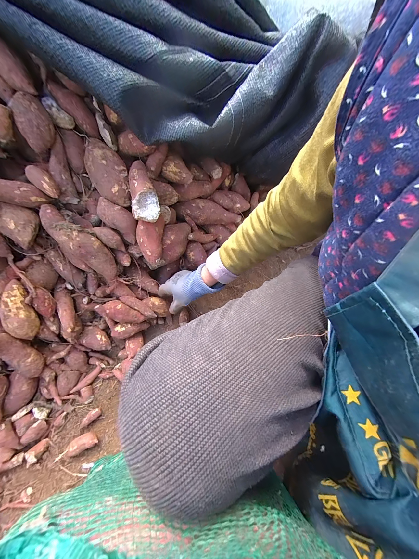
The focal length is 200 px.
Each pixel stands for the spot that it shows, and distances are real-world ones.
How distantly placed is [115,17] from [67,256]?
0.43 meters

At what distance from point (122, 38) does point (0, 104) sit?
0.815ft

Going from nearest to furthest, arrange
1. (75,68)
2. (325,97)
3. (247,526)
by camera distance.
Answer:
(247,526)
(75,68)
(325,97)

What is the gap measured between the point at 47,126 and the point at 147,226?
25.9cm

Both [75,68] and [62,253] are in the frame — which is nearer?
[75,68]

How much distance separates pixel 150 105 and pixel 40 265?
404mm

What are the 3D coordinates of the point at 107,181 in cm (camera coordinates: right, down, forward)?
(-22.2, -21.3, 42.6)

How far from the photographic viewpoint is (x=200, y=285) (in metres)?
0.43

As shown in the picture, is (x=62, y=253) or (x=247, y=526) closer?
(x=247, y=526)

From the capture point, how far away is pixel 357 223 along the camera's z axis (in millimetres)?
110

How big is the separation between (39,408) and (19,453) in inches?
3.32

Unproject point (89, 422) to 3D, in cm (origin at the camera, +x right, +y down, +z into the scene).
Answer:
(-28.0, 33.2, 45.4)

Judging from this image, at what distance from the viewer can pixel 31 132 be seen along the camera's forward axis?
1.227 feet

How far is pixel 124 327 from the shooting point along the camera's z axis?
0.49m

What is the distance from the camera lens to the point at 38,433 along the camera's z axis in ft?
1.43

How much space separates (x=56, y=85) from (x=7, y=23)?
0.11m

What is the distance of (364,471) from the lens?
18.8 cm

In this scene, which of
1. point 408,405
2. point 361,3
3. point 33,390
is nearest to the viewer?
point 408,405

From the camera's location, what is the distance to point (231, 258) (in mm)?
388

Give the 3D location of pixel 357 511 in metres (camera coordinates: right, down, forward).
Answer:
(0.149, 0.232, 0.196)

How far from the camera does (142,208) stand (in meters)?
0.42

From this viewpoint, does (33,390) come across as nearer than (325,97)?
No

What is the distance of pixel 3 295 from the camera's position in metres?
0.39
